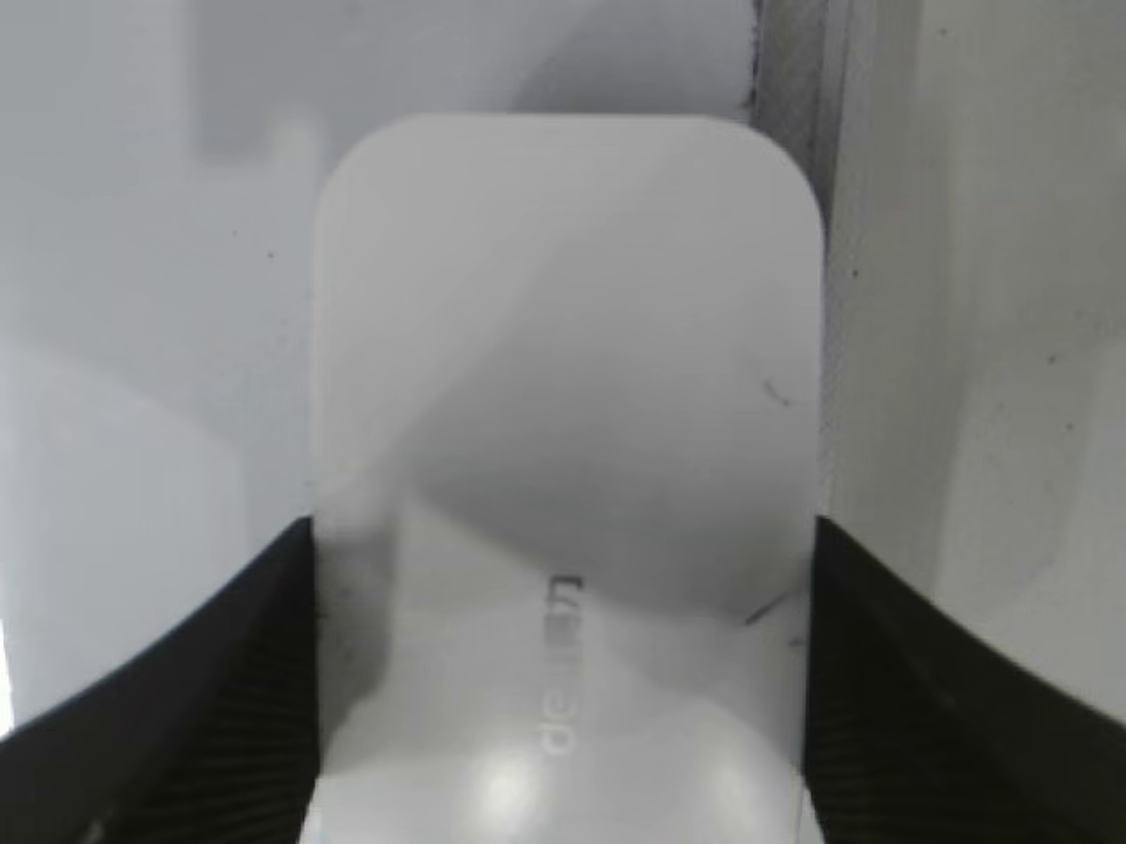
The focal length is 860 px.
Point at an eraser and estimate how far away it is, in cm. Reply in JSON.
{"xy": [565, 475], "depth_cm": 10.3}
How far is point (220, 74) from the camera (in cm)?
13.1
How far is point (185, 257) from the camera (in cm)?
13.6
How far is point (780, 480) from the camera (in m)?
0.10
